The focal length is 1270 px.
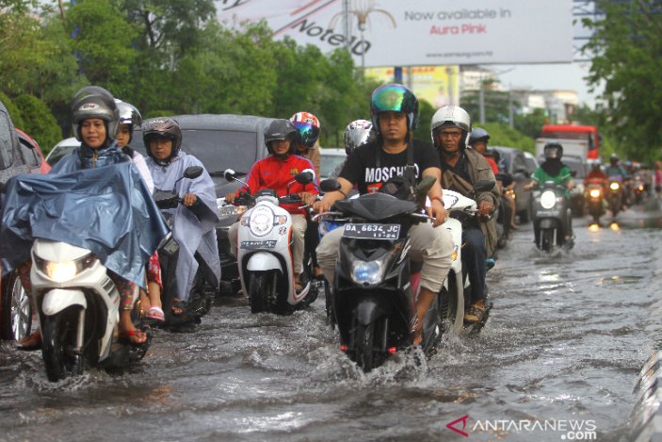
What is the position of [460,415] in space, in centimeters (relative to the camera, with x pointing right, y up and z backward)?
(65, -97, -637)

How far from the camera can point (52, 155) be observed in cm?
1547

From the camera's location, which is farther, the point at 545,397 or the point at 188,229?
the point at 188,229

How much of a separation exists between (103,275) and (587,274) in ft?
28.4

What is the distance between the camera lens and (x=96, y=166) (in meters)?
7.56

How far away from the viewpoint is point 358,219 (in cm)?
714

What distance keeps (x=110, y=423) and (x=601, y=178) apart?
23323 millimetres

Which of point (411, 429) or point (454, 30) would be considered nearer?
point (411, 429)

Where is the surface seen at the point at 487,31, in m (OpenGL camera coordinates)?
(4.99, 6.04, -40.60)

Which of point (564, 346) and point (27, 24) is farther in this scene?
point (27, 24)

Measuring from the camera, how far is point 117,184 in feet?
23.4

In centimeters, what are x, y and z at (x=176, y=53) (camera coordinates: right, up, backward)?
(-302, 328, -2491)

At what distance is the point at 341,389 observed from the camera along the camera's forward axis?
274 inches

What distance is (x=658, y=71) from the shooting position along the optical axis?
44.6m

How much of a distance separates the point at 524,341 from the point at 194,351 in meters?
2.33

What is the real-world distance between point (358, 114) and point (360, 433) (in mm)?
34681

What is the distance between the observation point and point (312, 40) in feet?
139

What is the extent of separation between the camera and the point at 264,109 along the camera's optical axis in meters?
30.7

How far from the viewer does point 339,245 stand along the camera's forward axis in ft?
23.6

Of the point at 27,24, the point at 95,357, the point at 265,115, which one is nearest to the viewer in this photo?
the point at 95,357

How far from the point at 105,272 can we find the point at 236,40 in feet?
74.7

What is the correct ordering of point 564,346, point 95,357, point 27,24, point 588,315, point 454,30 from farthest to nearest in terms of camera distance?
point 454,30 > point 27,24 > point 588,315 > point 564,346 > point 95,357

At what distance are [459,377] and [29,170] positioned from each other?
3.90 m
